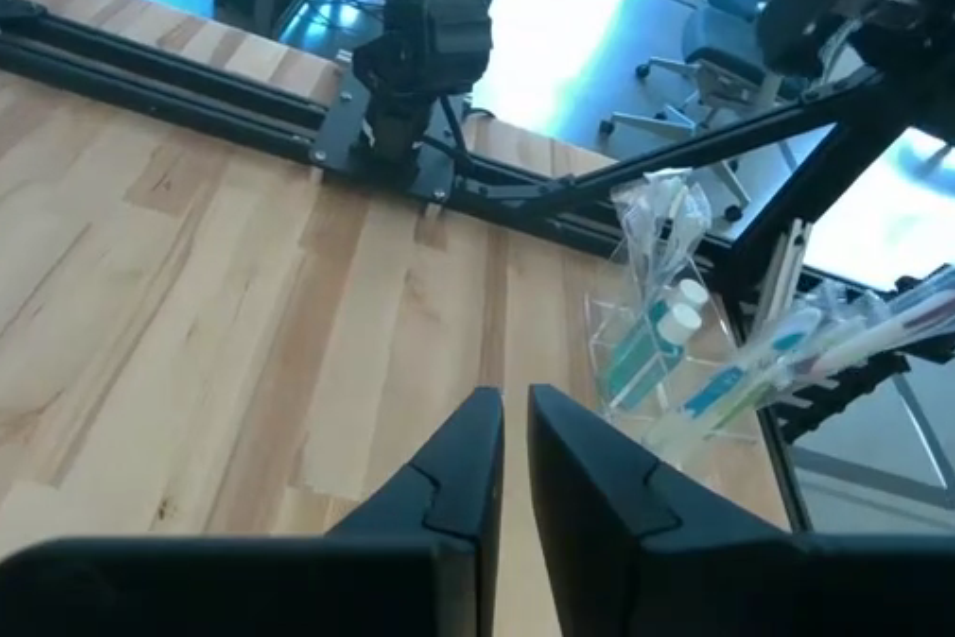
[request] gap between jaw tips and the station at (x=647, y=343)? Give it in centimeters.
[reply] 35.1 cm
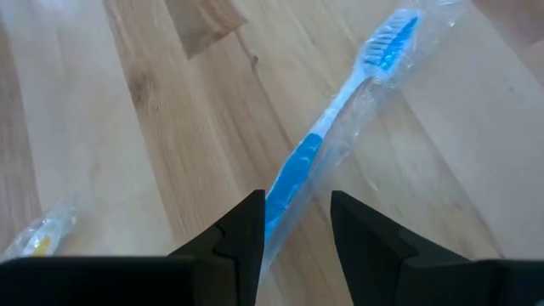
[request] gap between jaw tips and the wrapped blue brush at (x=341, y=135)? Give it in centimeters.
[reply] 3.8 cm
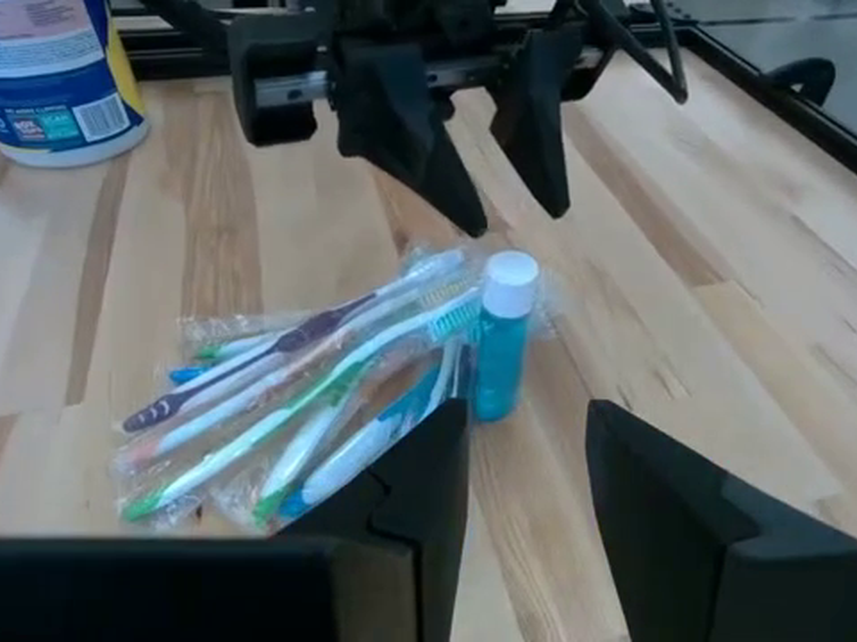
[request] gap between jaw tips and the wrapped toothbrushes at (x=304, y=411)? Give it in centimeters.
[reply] 18.2 cm
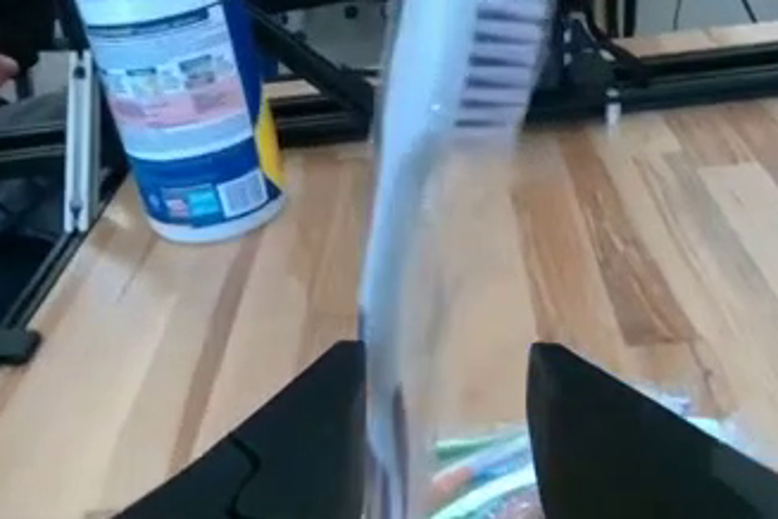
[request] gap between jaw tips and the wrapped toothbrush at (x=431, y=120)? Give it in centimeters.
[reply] 3.7 cm
